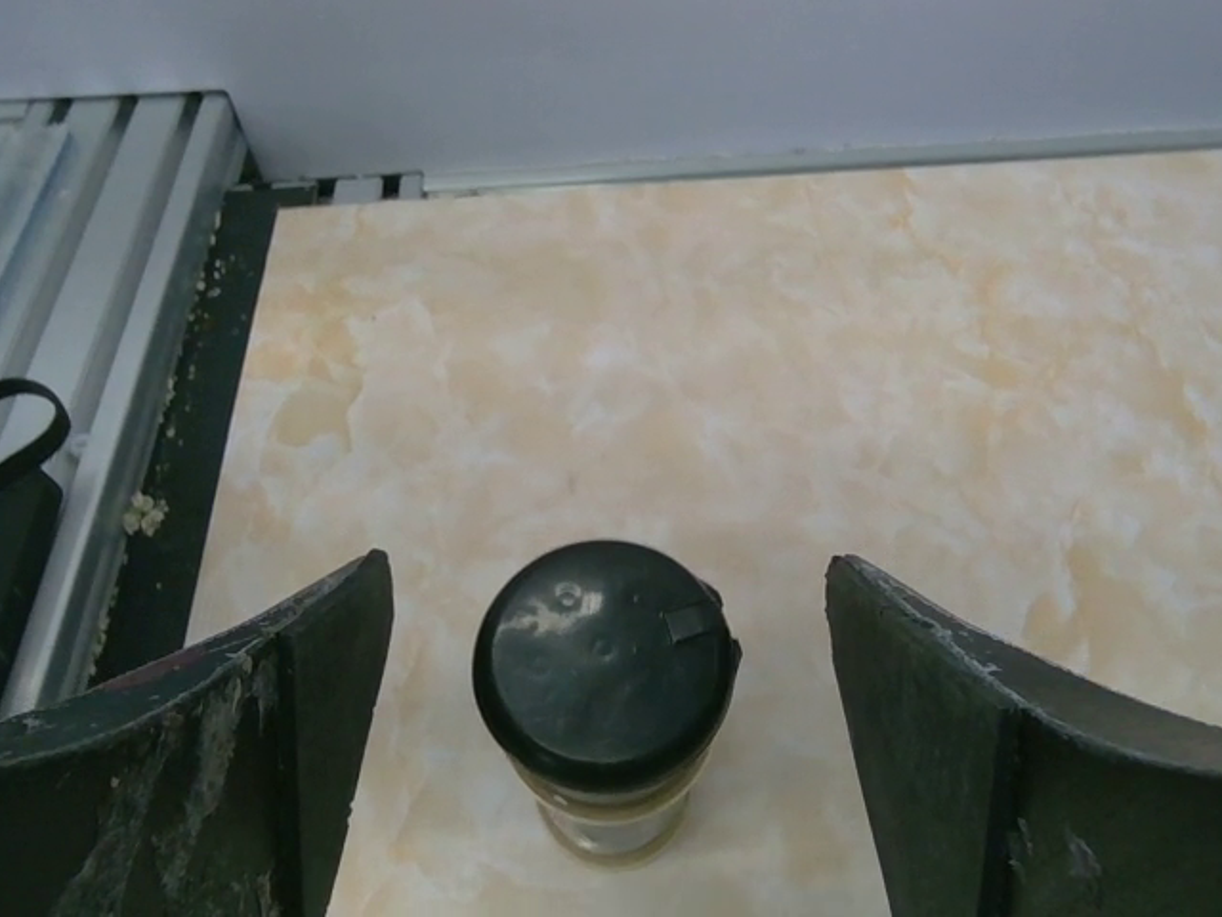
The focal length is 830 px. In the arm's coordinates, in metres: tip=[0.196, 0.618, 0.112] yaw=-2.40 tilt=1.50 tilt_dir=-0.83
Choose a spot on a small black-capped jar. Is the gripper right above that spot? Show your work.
Small black-capped jar: at (604, 654)
Spot straight below the gripper: (608, 577)
Gap right in the image ≈ -0.001 m
Gap up in the image ≈ -0.020 m
Image right, in the arm's axes = (cos(yaw), sin(yaw)) = (cos(-2.40), sin(-2.40)) = (-0.737, -0.675)
Image up, in the arm's axes = (-sin(yaw), cos(yaw)) = (0.675, -0.737)
Move = gap right × image right + gap up × image up = -0.001 × (-0.737, -0.675) + (-0.020) × (0.675, -0.737) = (-0.013, 0.015) m
Target = tip + move = (0.196, 0.618) + (-0.013, 0.015) = (0.183, 0.633) m
Distance to move = √((-0.013)² + 0.015²) = 0.01985 m
Lined up (within 0.02 m)? 0.01985 < 0.02, so yes
